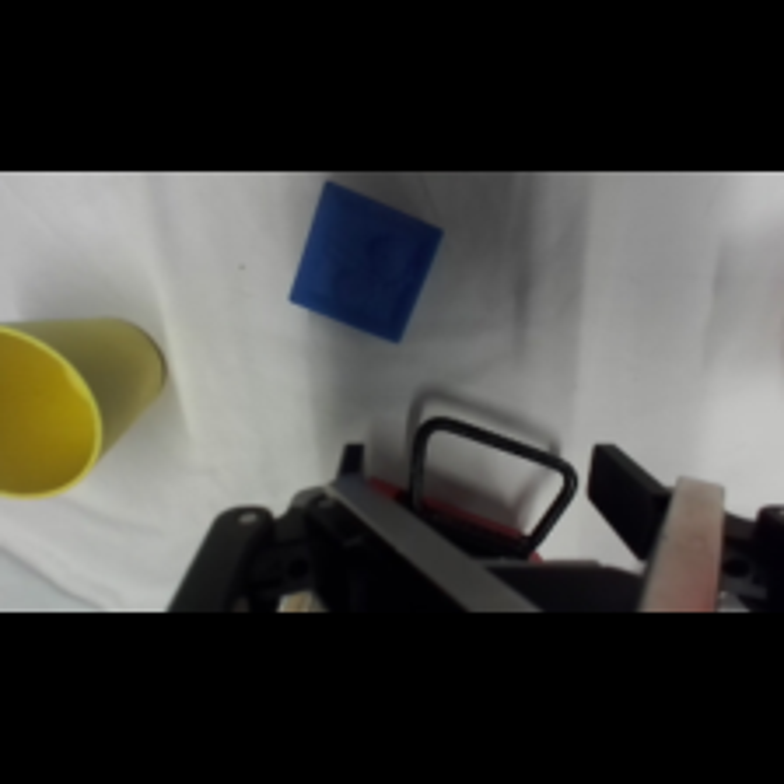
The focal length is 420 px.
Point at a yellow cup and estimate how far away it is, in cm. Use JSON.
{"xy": [71, 404], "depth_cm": 25.2}
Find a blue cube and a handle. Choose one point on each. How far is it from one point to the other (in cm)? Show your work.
Blue cube: pixel (365, 260), depth ~ 19.7 cm
Handle: pixel (491, 477), depth ~ 28.6 cm
Difference across the image ~ 14.2 cm
Depth difference = 28.6 - 19.7 = 8.9 cm
Distance = sqrt(difference across the image**2 + depth difference**2) = sqrt(14.2**2 + 8.9**2) = 16.8 cm
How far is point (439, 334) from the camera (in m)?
0.257
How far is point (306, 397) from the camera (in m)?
0.266
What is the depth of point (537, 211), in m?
0.238
